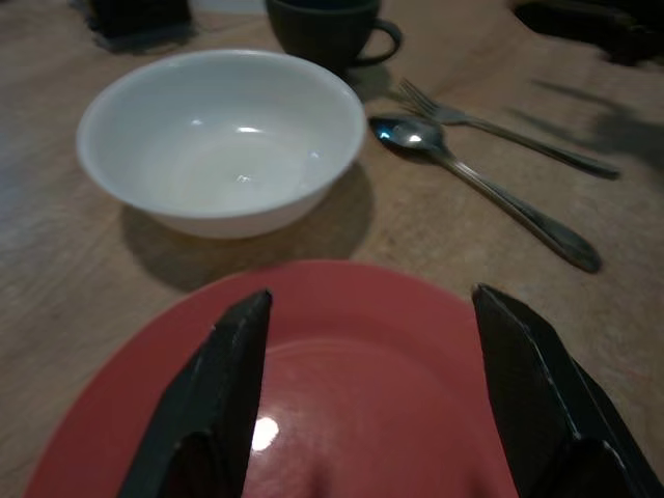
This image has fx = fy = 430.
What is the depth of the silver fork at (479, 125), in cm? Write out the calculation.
True size ≈ 17.1 cm
Endpoints: (402, 92), (604, 178)
Size in pixels = sqrt((604 - 402)^2 + (178 - 92)^2) = 220 px
Distance from the camera = focal length * true size / size in pixels = 430 * 17.1 / 220 = 33.4 cm
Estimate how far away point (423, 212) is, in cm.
27.4
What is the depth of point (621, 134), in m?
0.345
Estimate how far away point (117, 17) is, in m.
0.367
